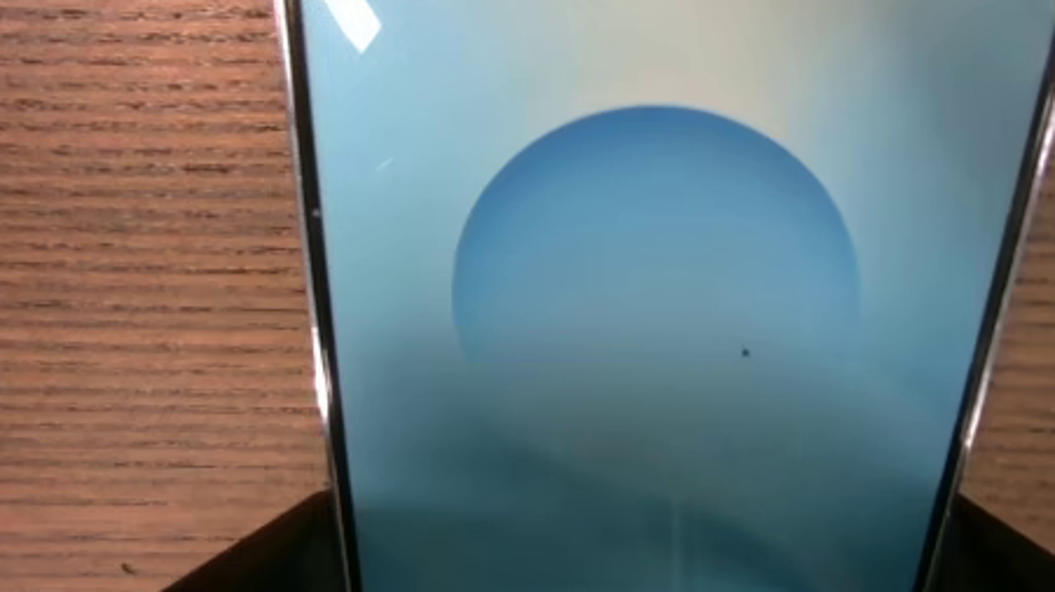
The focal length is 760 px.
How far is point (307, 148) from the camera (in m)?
0.08
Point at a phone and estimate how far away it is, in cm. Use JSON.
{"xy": [677, 59], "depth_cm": 7.4}
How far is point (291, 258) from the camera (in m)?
0.09
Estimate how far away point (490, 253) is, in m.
0.08
